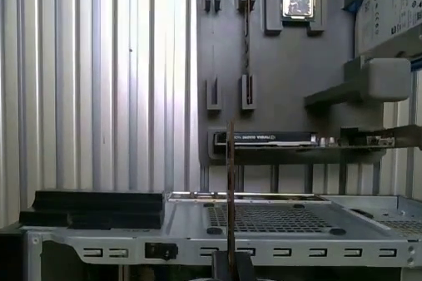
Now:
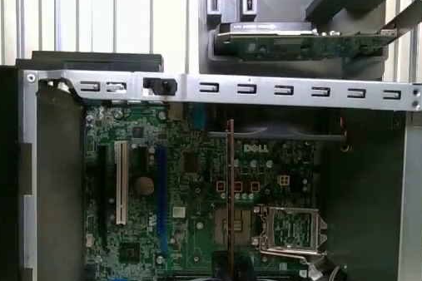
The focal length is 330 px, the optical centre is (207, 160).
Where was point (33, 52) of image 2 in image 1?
[36, 194]
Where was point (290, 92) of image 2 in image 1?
[288, 254]
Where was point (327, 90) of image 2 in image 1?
[324, 250]
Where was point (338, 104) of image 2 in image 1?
[335, 263]
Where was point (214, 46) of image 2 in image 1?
[213, 145]
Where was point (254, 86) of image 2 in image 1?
[253, 249]
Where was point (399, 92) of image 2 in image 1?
[394, 250]
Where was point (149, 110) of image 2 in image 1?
hidden
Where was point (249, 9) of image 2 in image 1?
[248, 104]
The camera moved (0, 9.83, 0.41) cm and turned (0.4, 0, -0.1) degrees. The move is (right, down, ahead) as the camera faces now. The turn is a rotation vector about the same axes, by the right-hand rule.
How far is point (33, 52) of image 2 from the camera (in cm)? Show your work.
Match in image 1: (36, 194)
Lens distortion: small
Without the rotation = (36, 194) rotated by (-0.4, 0, 0.1) degrees = (36, 196)
Shift in y = 196 - 52 = 144 px
Pixels from centre = 196 - 160 = 36 px
Depth = (focal length · move down - pixels from centre · move ahead) / shift = (330 · 9.83 - 36 · 0.41) / 144 = (3243.9 - 14.76) / 144 = 3229.14 / 144 = 22.4 cm
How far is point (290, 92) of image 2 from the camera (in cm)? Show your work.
Match in image 1: (288, 254)
Lens distortion: small
Without the rotation = (288, 254) rotated by (-0.4, 0, 0.1) degrees = (288, 257)
Shift in y = 257 - 92 = 165 px
Pixels from centre = 257 - 160 = 97 px
Depth = (focal length · move down - pixels from centre · move ahead) / shift = (330 · 9.83 - 97 · 0.41) / 165 = (3243.9 - 39.77) / 165 = 3204.13 / 165 = 19.4 cm
